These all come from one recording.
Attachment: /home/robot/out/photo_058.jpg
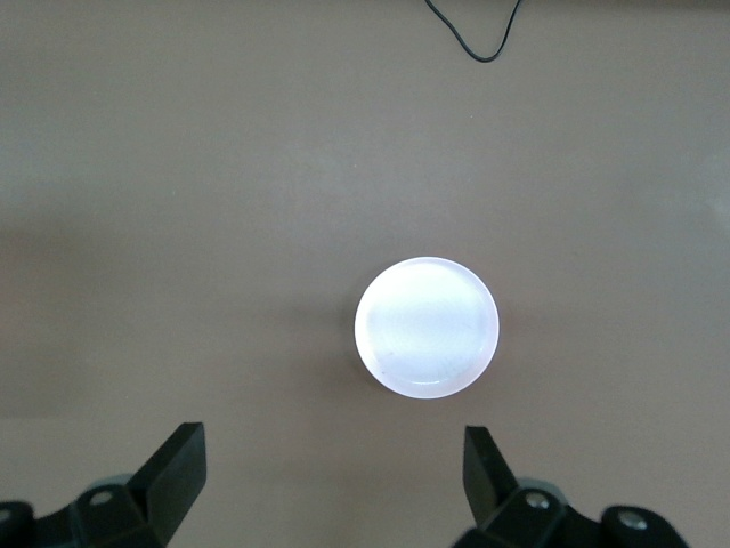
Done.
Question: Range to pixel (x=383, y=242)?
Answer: Around 22.8 inches

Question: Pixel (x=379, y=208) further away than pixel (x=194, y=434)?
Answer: Yes

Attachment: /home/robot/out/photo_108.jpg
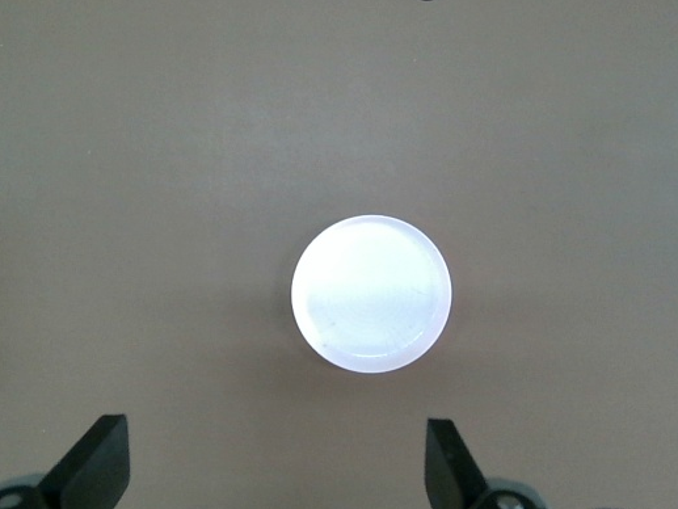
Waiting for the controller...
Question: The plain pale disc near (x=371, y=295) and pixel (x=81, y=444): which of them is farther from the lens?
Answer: The plain pale disc near (x=371, y=295)

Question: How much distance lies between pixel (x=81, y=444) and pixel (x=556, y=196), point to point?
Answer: Around 23.2 inches

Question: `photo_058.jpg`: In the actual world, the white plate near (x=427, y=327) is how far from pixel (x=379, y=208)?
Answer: Around 6.6 inches

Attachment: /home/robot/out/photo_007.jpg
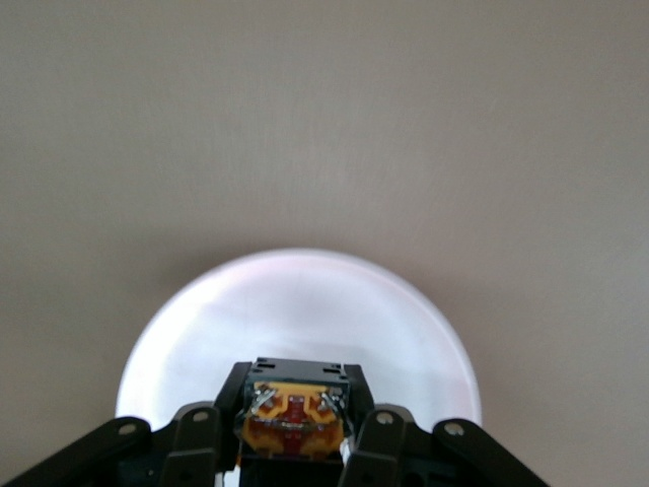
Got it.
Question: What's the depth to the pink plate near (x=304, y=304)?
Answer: Around 8.3 inches

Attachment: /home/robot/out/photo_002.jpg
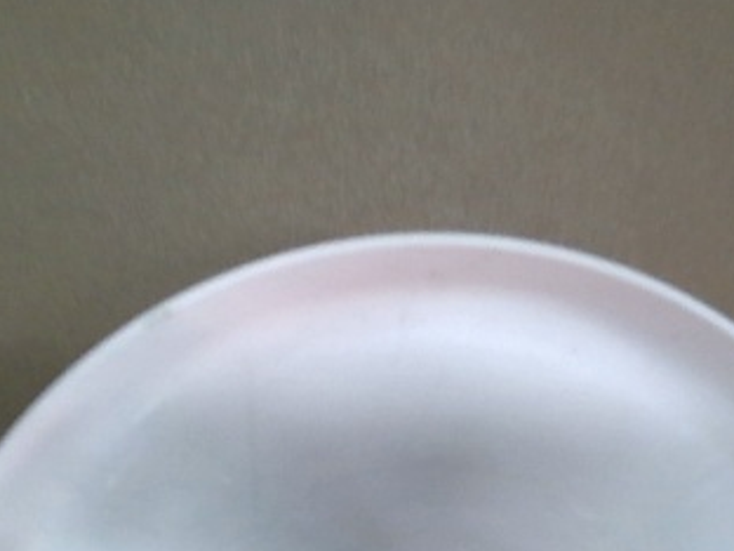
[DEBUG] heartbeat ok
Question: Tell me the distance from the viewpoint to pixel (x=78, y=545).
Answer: Around 6.5 inches

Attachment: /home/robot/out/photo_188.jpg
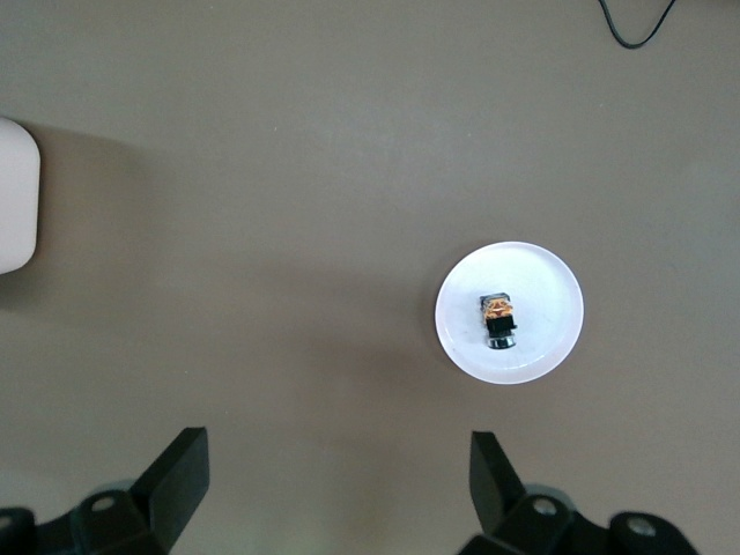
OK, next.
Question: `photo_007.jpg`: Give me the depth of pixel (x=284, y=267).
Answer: Around 8.0 inches

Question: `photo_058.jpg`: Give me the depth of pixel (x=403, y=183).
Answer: Around 22.5 inches

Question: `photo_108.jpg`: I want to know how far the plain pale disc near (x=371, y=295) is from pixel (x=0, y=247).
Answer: Around 17.9 inches

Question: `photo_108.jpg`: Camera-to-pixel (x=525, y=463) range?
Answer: Around 25.0 inches

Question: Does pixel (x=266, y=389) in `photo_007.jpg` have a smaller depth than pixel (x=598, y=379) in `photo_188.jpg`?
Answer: Yes

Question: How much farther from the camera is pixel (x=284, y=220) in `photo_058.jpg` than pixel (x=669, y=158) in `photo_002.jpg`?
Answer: 16.0 inches

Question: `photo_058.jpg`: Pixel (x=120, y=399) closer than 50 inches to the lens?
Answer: Yes

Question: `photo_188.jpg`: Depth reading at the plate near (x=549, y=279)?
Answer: Around 22.3 inches

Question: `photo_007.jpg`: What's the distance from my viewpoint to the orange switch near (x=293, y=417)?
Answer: Around 4.9 inches

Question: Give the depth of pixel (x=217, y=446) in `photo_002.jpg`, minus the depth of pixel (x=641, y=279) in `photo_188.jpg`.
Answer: -15.8 inches

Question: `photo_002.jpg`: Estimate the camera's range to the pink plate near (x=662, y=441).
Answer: Around 6.3 inches

